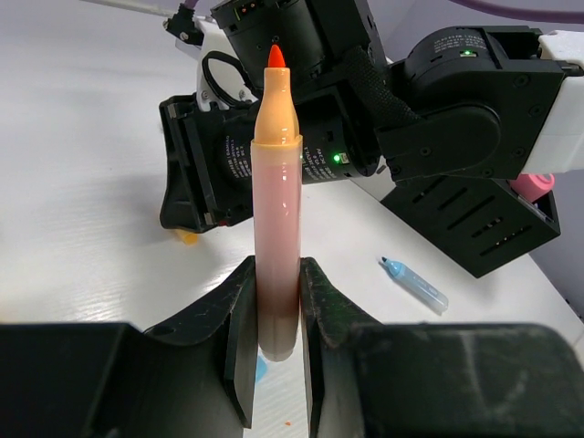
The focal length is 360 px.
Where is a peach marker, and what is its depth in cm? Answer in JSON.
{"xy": [276, 145], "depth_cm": 9.9}
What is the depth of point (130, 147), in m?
0.36
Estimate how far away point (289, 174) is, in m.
0.10
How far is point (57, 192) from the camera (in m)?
0.30
